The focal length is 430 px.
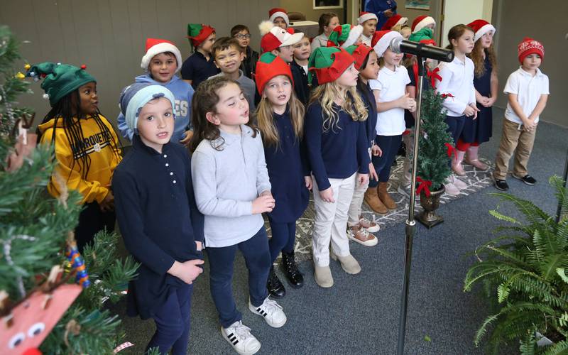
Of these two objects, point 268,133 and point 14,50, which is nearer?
point 14,50

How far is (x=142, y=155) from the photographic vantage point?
4.96 feet

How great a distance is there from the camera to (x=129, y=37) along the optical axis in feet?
15.6

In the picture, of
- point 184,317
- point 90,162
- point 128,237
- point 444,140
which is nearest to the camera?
point 128,237

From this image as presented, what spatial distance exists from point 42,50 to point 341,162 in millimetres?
3643

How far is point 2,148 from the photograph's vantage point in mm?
805

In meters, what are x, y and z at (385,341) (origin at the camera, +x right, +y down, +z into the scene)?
(0.49, 0.79, 2.06)

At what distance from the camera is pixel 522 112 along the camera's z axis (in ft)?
11.1

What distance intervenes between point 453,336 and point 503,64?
466 centimetres

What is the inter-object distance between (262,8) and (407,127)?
2.94 m

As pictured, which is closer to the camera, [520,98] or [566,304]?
[566,304]

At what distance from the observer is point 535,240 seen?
73.9 inches

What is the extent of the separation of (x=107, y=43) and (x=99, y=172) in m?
3.00

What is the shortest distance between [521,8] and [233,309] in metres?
5.16

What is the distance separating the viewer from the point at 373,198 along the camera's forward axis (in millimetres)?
3312

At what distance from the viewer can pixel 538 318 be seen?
5.53 ft

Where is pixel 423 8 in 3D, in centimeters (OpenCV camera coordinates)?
(186, -225, 571)

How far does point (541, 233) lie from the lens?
190cm

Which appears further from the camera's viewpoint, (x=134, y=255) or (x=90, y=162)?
(x=90, y=162)

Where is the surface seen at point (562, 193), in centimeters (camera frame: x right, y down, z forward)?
(135, 8, 207)

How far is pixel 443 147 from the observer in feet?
9.36

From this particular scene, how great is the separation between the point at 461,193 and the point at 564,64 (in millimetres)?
2543

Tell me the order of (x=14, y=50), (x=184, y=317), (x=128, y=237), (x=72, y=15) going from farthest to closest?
1. (x=72, y=15)
2. (x=184, y=317)
3. (x=128, y=237)
4. (x=14, y=50)
